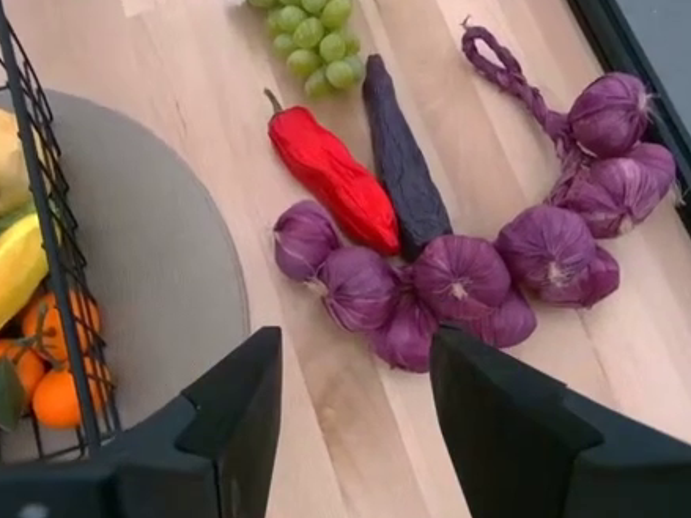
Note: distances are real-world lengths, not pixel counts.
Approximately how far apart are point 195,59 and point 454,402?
0.362m

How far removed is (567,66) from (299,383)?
31.0cm

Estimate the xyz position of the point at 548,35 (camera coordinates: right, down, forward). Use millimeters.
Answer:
(157, -174, 405)

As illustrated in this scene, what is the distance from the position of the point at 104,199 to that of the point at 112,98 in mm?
80

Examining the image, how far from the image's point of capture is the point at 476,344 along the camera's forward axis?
99 millimetres

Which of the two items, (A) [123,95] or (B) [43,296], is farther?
(A) [123,95]

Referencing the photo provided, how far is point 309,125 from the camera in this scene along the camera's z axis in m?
0.345

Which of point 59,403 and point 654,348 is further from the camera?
point 654,348

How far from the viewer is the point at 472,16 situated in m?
0.406

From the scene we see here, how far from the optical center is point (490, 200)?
371mm

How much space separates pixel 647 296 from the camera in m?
0.361

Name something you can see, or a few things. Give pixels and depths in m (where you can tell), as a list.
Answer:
- dark purple pepper [403, 159]: 0.340 m
- red pepper [329, 173]: 0.337 m
- string [504, 265]

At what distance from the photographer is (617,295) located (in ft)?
1.181

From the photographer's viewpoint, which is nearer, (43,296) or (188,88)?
(43,296)

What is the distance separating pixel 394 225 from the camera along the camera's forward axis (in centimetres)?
33.2

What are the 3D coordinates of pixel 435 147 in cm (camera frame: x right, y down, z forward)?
(6.5, -8.2, 37.8)

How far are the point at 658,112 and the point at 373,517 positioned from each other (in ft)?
1.114

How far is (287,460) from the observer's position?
32.0 cm
